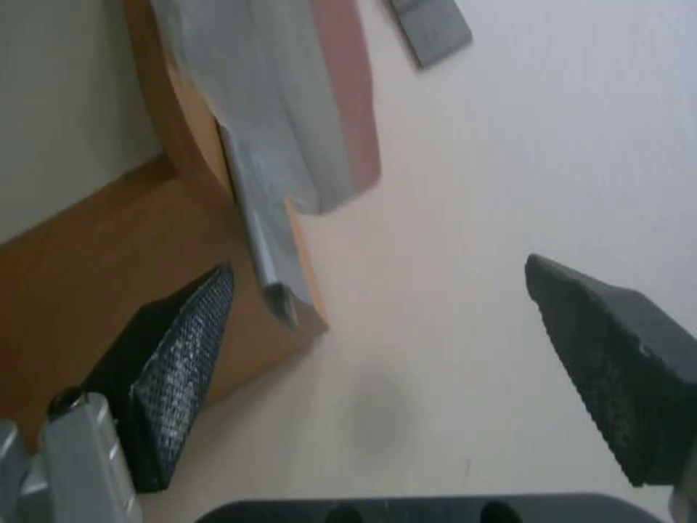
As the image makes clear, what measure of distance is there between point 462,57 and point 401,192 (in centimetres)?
18.2

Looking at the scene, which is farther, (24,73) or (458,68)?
(458,68)

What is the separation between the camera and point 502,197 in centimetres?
44.8

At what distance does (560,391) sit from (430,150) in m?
0.269

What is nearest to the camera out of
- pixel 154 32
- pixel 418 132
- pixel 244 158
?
pixel 154 32

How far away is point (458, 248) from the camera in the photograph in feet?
1.444

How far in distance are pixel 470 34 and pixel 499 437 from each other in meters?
0.414

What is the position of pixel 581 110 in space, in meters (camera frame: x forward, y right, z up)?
(0.462, 0.308, 0.150)

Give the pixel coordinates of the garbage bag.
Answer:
(290, 110)

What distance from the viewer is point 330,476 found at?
1.301 feet

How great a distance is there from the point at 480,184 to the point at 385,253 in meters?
0.141

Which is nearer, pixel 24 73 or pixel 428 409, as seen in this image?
pixel 24 73

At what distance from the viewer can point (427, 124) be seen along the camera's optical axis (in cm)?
48.8

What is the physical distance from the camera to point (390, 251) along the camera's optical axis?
0.452 meters

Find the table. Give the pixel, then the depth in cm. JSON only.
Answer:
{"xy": [421, 276], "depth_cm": 43.8}

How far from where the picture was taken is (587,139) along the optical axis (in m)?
0.450

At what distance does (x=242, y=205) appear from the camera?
6.95 inches

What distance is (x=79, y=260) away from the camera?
16.3 cm

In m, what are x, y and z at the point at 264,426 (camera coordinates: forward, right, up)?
(0.421, -0.102, -0.150)
